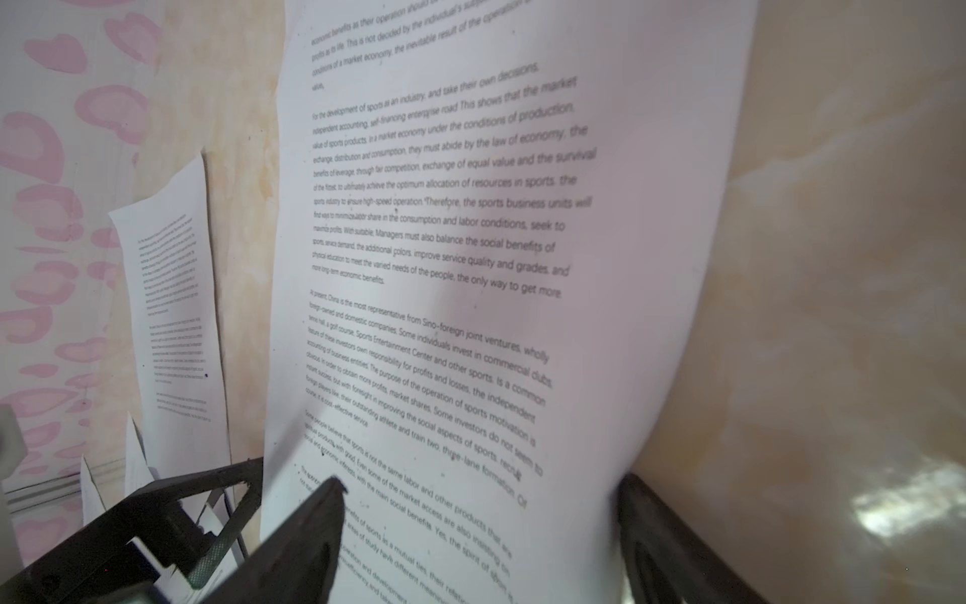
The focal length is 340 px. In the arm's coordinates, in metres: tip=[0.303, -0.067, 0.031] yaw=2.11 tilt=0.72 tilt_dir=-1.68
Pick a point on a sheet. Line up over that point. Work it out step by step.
Sheet: pixel (504, 143)
Where the gripper would land: (519, 458)
Gap right in the picture ~ -0.006 m
Gap up in the picture ~ 0.099 m
Picture right, in the arm's axes = (cos(yaw), sin(yaw)) = (cos(2.11), sin(2.11)) = (-0.513, 0.858)
Picture up, in the arm's axes = (-sin(yaw), cos(yaw)) = (-0.858, -0.513)
Move = gap right * picture right + gap up * picture up = -0.006 * (-0.513, 0.858) + 0.099 * (-0.858, -0.513) = (-0.082, -0.056) m
Goal = tip + move = (0.303, -0.067) + (-0.082, -0.056) = (0.221, -0.123) m
Distance to move = sqrt((-0.082)**2 + (-0.056)**2) = 0.099 m
Lined up before moving (within 0.02 m)? 0.099 >= 0.02, so no
